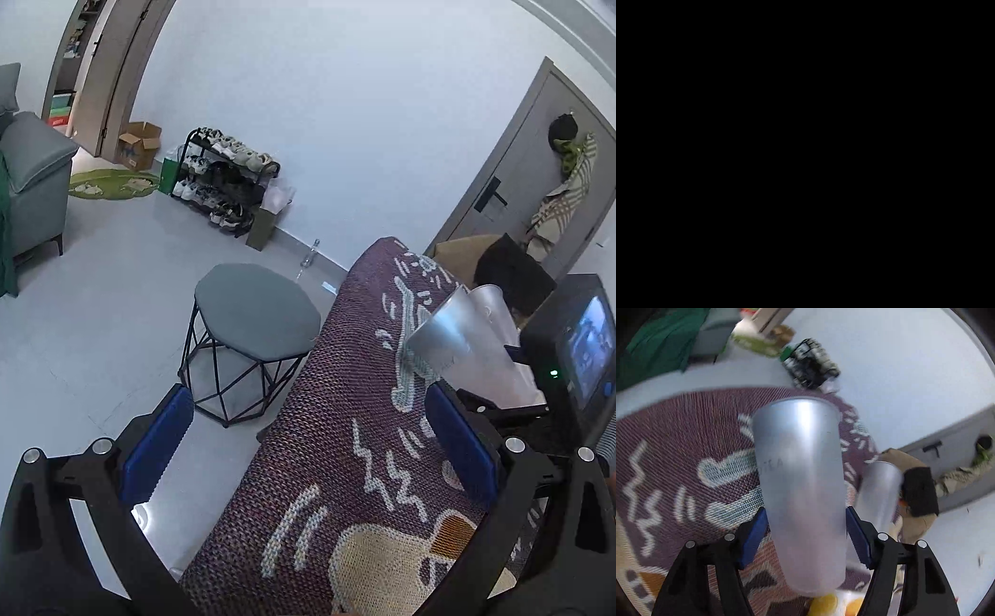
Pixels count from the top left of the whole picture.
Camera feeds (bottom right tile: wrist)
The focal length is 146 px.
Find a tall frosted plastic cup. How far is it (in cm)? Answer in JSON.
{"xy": [803, 488], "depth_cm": 9.4}
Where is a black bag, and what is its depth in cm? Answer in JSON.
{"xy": [919, 493], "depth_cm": 64.1}
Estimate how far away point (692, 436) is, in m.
0.098
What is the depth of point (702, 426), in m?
0.104
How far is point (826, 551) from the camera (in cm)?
9.4
